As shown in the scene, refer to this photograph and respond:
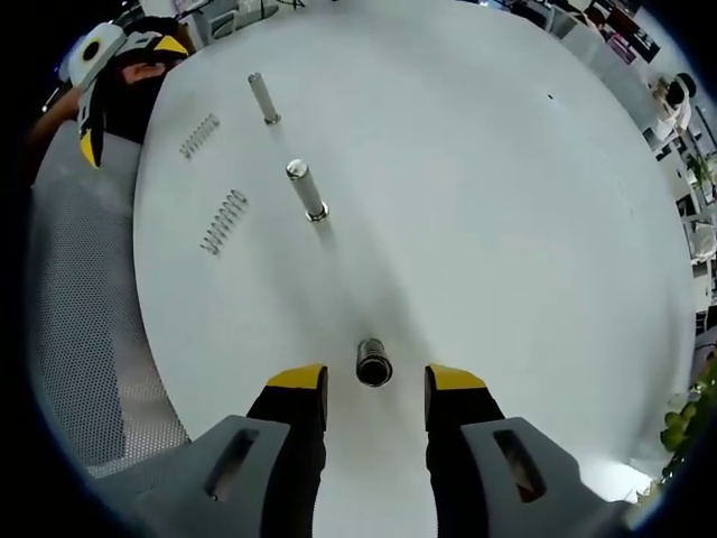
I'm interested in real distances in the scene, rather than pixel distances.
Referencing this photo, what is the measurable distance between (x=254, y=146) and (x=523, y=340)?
0.275 m

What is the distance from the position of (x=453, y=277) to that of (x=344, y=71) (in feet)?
0.810

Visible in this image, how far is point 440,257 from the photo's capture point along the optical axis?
15.7cm

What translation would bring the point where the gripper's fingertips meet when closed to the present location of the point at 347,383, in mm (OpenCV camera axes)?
(-17, 14, 14)

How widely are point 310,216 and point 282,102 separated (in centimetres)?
14.3

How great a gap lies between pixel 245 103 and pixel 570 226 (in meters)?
0.360

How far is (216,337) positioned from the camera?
0.473 feet

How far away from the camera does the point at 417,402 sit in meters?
0.137

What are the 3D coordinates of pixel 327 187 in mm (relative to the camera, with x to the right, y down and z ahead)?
(-29, -58, 167)

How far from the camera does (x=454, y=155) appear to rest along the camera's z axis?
175 millimetres

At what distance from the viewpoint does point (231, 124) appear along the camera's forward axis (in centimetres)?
18.4

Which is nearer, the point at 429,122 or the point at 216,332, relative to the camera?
the point at 216,332

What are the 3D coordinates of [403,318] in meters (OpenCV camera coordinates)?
(0.023, 0.033, 0.149)

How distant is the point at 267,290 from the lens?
152mm

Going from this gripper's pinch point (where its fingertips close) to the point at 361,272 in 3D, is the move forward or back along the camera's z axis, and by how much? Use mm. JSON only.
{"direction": "forward", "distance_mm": 29}

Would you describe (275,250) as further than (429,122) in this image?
No

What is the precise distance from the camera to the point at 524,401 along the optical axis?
0.135m

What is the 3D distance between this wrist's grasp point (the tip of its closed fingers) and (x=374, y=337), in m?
0.026

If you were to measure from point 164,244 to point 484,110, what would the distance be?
346 millimetres

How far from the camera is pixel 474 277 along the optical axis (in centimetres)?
15.4

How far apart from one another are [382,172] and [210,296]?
0.162 metres

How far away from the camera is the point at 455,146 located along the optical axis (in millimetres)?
178

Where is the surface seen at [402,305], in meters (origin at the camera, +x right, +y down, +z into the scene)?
(0.022, 0.025, 0.150)

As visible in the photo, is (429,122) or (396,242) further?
(429,122)

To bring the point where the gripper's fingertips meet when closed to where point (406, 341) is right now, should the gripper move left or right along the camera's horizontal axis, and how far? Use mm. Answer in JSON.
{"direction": "right", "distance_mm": 21}
